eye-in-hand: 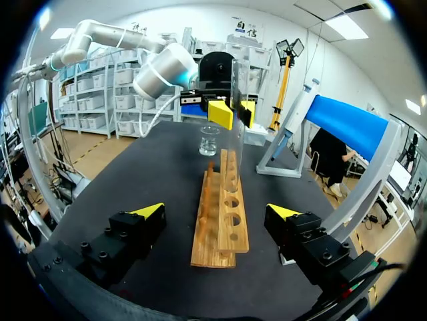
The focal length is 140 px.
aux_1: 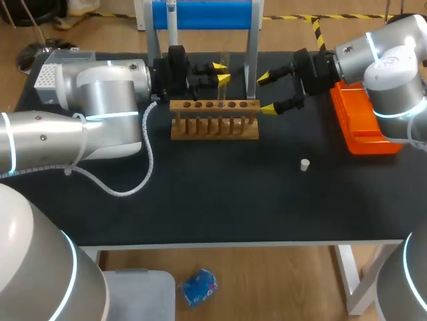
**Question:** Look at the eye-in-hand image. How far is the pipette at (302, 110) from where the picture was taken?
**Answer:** Around 26.3 cm.

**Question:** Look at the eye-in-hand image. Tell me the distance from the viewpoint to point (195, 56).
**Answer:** Around 147.1 cm.

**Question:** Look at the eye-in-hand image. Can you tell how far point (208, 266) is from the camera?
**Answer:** Around 16.2 cm.

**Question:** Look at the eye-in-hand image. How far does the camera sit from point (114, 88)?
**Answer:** Around 163.0 cm.

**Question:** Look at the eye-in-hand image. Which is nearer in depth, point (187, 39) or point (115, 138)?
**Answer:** Point (187, 39).

